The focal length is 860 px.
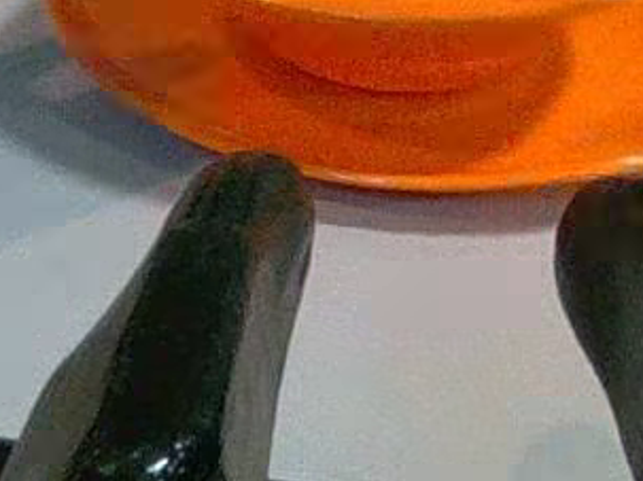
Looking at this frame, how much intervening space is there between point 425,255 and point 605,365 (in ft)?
0.365

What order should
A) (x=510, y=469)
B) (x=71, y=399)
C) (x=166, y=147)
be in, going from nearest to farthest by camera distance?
(x=71, y=399)
(x=510, y=469)
(x=166, y=147)

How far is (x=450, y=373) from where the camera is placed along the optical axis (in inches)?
7.10

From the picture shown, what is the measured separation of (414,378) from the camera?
0.588 feet

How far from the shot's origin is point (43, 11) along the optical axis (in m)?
0.296

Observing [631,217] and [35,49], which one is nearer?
[631,217]

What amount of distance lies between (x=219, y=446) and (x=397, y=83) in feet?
0.621

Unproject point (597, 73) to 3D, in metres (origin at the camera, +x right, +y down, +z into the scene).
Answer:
(0.085, -0.051, 0.256)

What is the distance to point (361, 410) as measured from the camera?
17.3cm

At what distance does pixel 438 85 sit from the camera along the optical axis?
9.52 inches

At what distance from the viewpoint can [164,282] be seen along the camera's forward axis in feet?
0.233

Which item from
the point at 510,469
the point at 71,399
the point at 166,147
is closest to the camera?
the point at 71,399

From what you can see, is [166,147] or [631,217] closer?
[631,217]

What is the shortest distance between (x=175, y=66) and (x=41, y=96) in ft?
0.133

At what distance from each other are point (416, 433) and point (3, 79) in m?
0.173

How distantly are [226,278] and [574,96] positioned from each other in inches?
7.90

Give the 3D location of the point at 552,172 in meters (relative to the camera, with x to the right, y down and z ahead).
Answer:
(0.056, -0.016, 0.203)

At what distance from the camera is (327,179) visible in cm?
21.3

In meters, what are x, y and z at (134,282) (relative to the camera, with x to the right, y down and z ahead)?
(-0.016, 0.003, 0.074)

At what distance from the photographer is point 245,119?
0.240 meters

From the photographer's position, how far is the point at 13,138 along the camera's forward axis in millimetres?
243

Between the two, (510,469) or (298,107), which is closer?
(510,469)
